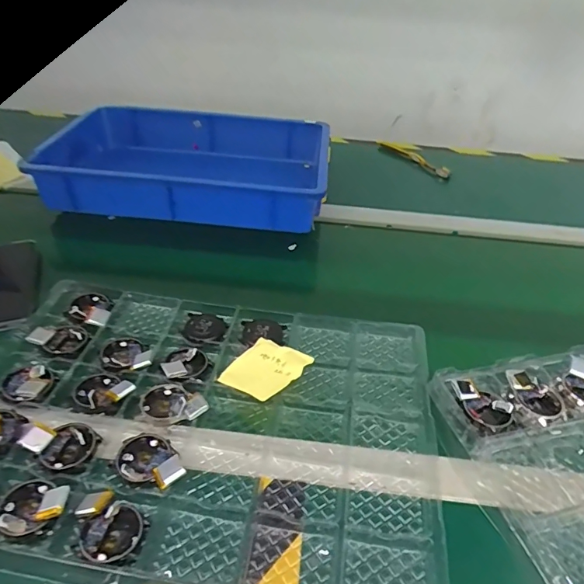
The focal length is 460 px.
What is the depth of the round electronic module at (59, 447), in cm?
39.8
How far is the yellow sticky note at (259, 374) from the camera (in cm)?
47.1
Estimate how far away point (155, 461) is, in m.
0.38
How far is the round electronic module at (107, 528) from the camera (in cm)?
35.0
